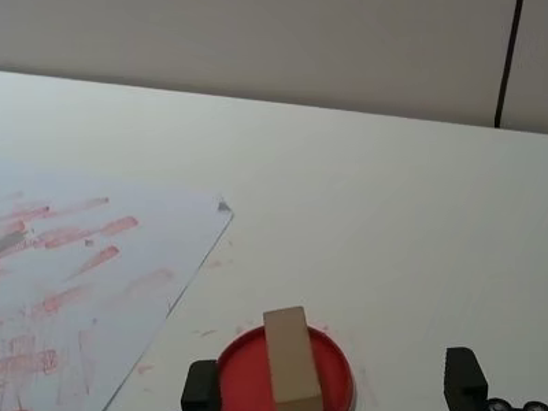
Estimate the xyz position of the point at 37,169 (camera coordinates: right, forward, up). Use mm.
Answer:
(-173, 413, 26)

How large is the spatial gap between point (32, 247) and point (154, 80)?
0.713 ft

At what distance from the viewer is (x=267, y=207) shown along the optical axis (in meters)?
0.365

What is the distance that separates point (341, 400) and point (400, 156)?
208mm

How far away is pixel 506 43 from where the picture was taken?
38.8 cm

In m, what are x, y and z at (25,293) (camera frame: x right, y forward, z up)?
(-0.142, 0.319, -0.051)

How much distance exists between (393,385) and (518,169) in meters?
0.203

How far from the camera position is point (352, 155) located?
401 mm

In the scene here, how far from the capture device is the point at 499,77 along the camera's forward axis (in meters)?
0.403

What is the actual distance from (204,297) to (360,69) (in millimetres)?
235

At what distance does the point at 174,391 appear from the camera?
0.862ft

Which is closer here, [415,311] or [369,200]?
[415,311]

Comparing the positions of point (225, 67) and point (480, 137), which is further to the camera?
point (225, 67)

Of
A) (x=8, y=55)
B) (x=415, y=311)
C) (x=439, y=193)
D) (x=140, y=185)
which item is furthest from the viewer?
(x=8, y=55)

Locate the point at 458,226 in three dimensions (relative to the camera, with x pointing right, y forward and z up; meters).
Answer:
(0.118, 0.336, -0.014)

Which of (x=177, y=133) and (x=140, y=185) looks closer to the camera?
(x=140, y=185)

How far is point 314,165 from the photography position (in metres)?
0.396

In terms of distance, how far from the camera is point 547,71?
0.387m

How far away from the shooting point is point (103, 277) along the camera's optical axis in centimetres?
32.5

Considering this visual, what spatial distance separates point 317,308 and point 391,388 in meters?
0.062

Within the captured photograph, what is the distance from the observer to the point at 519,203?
34.7cm

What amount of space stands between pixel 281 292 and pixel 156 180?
0.461 ft

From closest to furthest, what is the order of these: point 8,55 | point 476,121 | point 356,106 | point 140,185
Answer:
point 140,185, point 476,121, point 356,106, point 8,55
